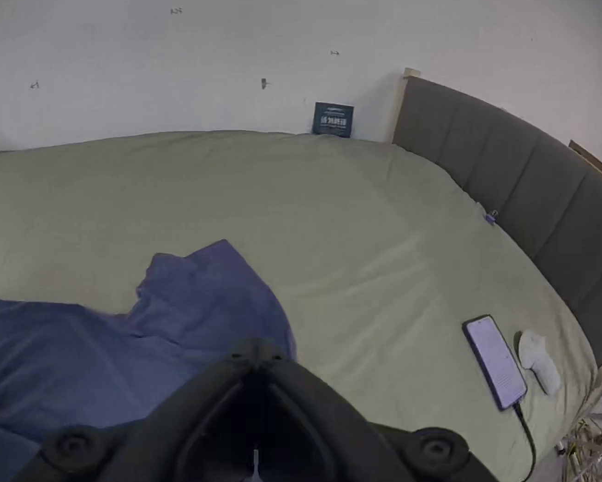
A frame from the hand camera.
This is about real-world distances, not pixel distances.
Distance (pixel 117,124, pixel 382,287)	1.064 m
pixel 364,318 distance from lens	0.361 m
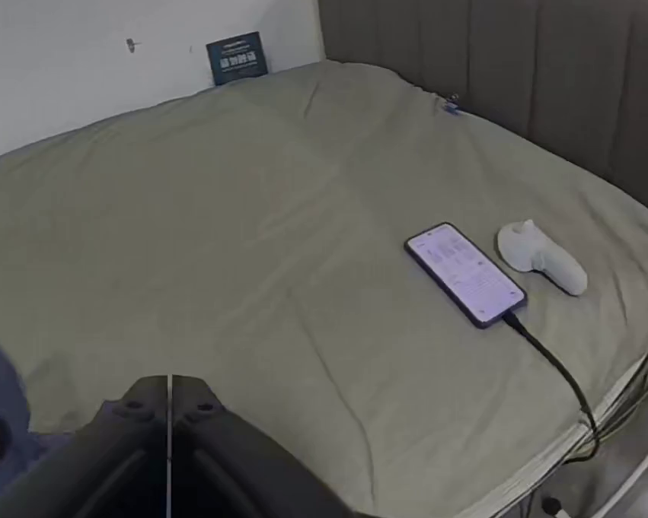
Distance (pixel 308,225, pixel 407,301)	0.188 m
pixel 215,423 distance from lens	0.086 m
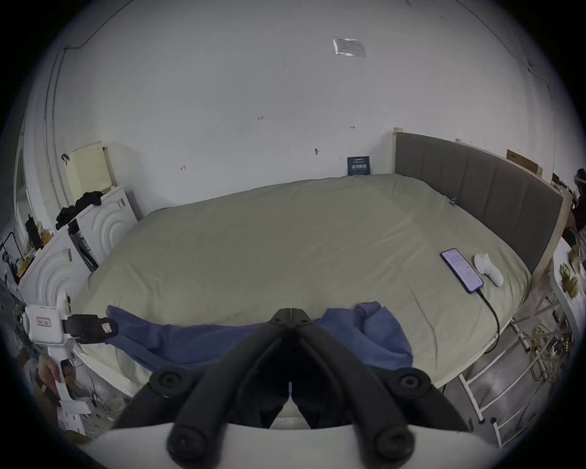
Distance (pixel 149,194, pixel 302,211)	1.347 m
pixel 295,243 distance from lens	0.548 m
